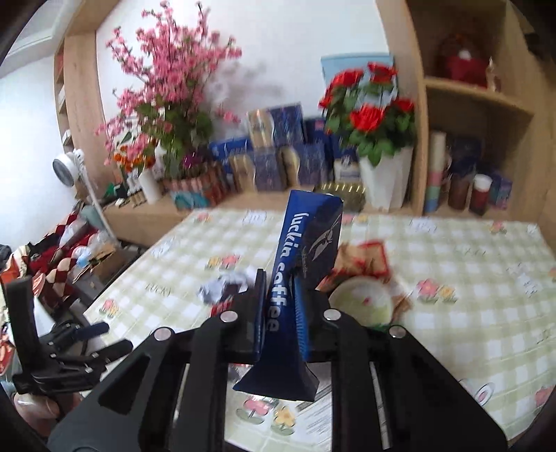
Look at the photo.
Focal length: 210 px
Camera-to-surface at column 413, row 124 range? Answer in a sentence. The surface at column 413, row 124 lies at roughly 434 mm from the camera.
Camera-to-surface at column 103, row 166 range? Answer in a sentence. The surface at column 103, row 166 lies at roughly 1390 mm from the camera.
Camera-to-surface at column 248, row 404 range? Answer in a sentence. The surface at column 248, row 404 lies at roughly 196 mm from the camera.
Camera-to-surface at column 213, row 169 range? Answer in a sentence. The surface at column 213, row 169 lies at roughly 832 mm from the camera.
